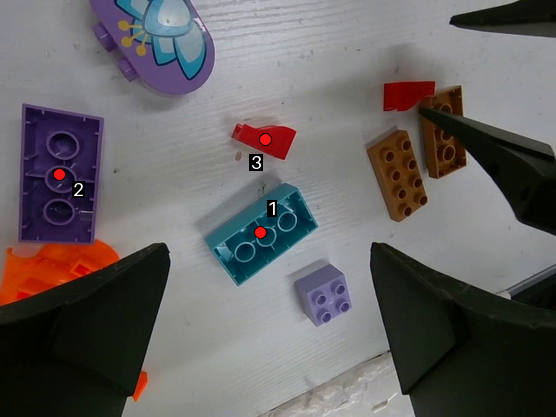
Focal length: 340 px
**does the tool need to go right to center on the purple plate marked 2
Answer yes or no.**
no

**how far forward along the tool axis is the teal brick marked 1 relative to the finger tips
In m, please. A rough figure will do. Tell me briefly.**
Something like 0.04 m.

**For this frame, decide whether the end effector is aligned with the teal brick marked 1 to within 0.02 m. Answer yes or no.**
no

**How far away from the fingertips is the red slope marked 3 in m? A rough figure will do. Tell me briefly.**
0.08 m, roughly.

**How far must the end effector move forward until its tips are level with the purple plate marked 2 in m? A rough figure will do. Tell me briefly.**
That'd be 0.03 m.

